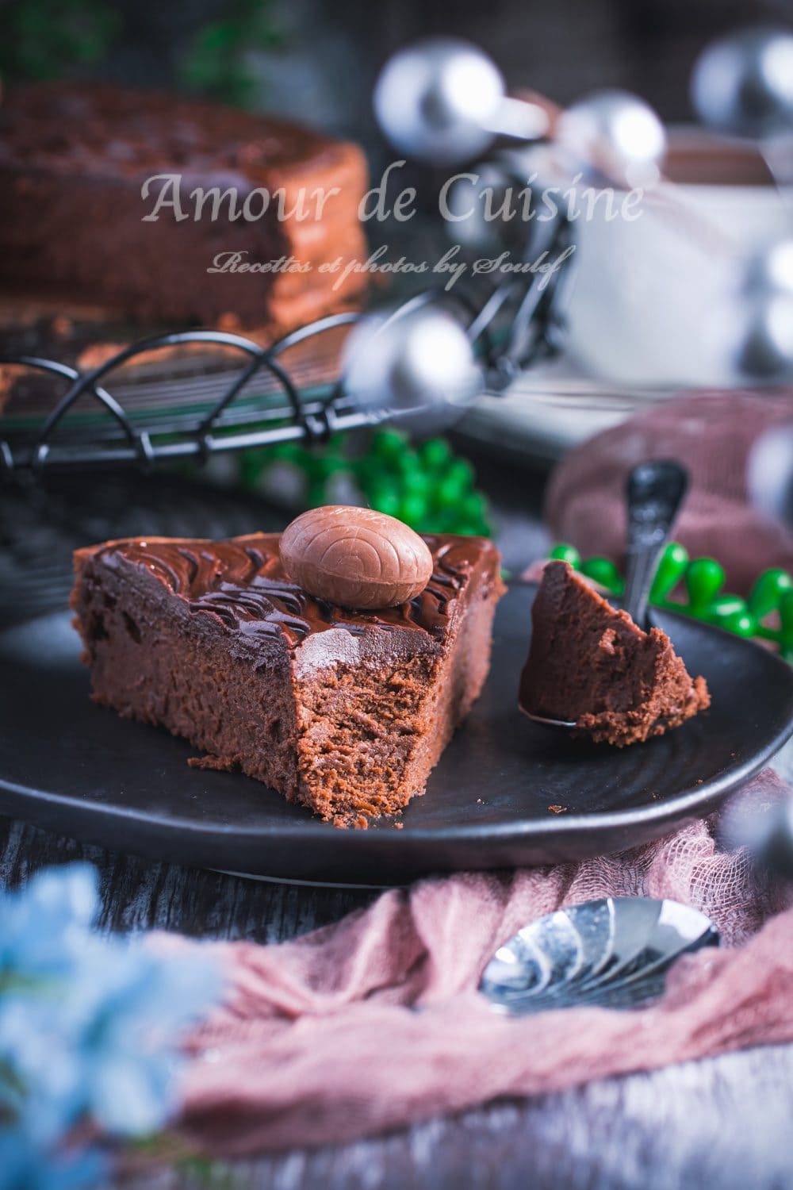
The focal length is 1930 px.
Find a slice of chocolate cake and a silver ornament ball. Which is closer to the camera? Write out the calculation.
Slice of chocolate cake: at (290, 662), depth ≈ 38.0 cm
Silver ornament ball: at (411, 366), depth ≈ 43.9 cm
Compare the depths: 38.0 < 43.9
Closer: slice of chocolate cake
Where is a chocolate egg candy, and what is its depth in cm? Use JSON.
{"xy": [356, 557], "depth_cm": 38.0}
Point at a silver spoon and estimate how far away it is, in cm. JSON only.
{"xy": [642, 538], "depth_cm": 46.7}
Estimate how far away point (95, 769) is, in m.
0.388
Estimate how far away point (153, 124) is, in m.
0.588
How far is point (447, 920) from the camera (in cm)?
34.9
